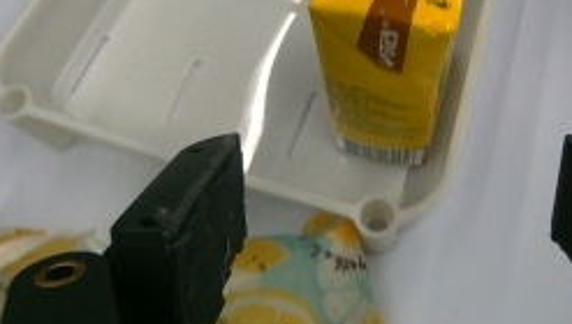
In camera coordinates, the surface at x=228, y=38 has a depth of 26.4 cm.
In this image, the depth of the surface at x=438, y=177 is roughly 18.4 cm.
Between the surface at x=279, y=105 and the surface at x=387, y=260, the nearer to the camera turns out to be the surface at x=387, y=260.
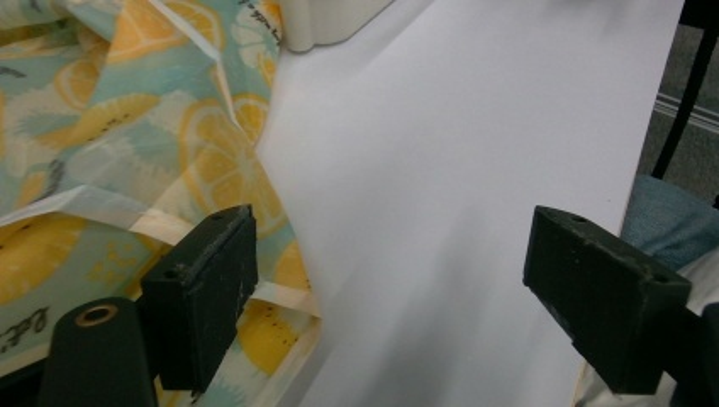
In camera coordinates, the surface at x=200, y=27 has a depth of 16.4 cm.
In this image, the depth of the surface at x=440, y=185 is roughly 16.1 cm.
Between the surface at x=589, y=263 and the surface at x=592, y=102, the nearer to the camera turns out to be the surface at x=589, y=263.
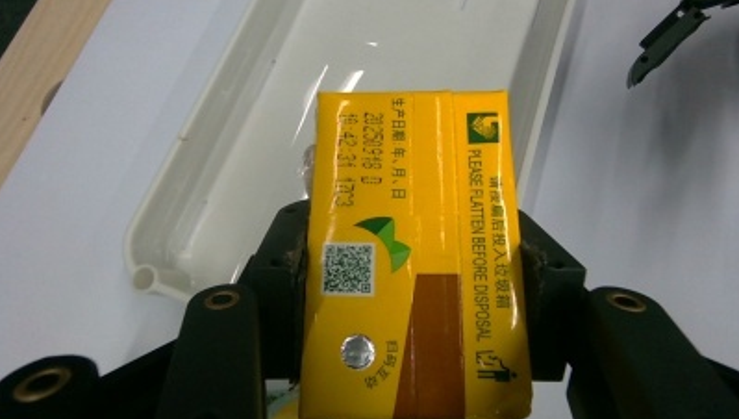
In camera coordinates, the surface at x=556, y=204 has a depth of 25.7 cm.
In this image, the depth of the surface at x=26, y=188 is roughly 27.8 cm.
Between the surface at x=423, y=71 and the surface at x=308, y=321, the nearer to the camera turns out to be the surface at x=308, y=321.
